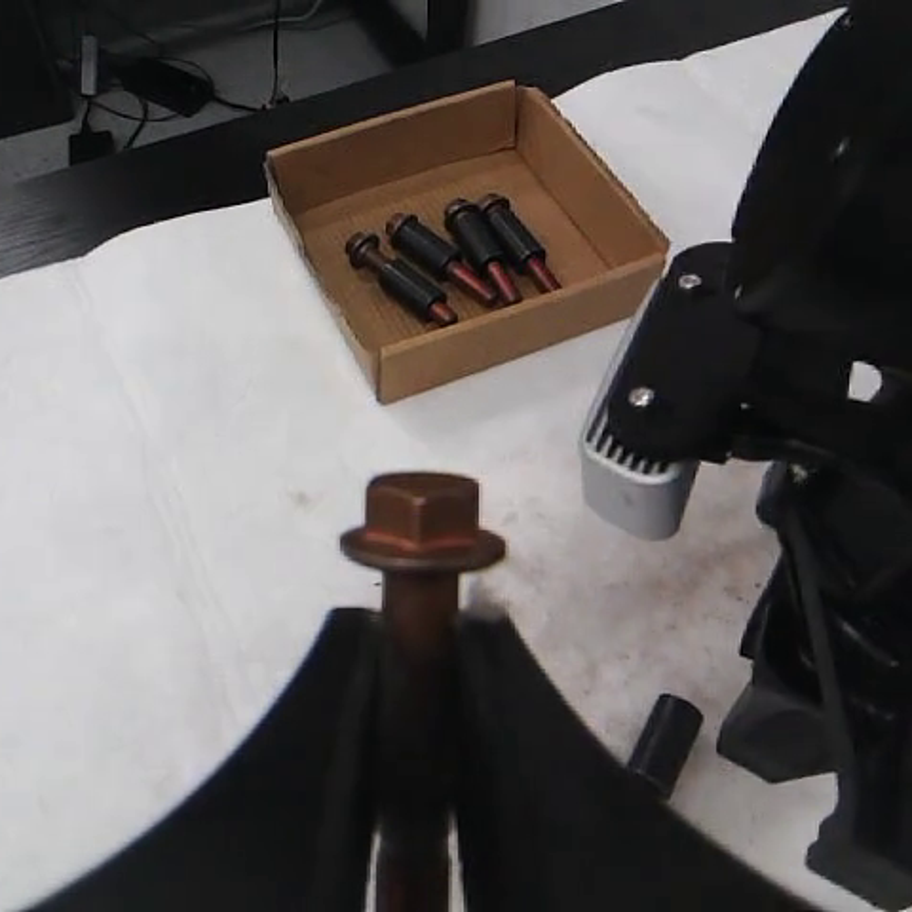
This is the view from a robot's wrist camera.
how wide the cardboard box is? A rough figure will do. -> 16 cm
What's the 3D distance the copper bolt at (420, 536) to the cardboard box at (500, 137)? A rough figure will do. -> 48 cm
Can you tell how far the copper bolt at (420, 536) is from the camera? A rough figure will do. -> 11 cm
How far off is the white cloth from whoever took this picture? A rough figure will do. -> 43 cm
